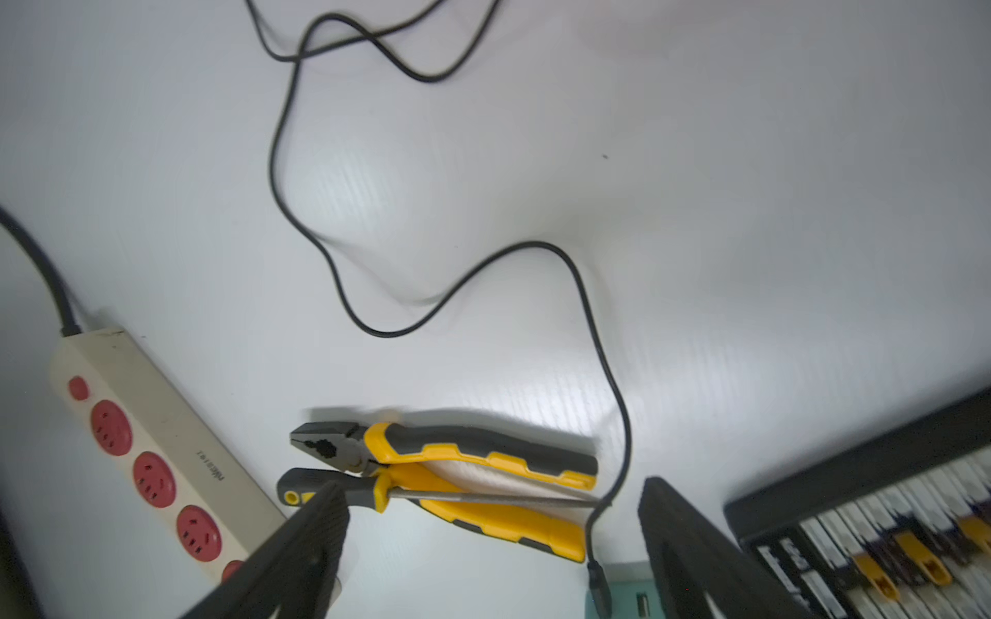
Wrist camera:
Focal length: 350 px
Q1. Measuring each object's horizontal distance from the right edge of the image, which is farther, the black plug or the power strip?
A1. the power strip

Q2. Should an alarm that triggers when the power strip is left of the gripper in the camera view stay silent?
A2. no

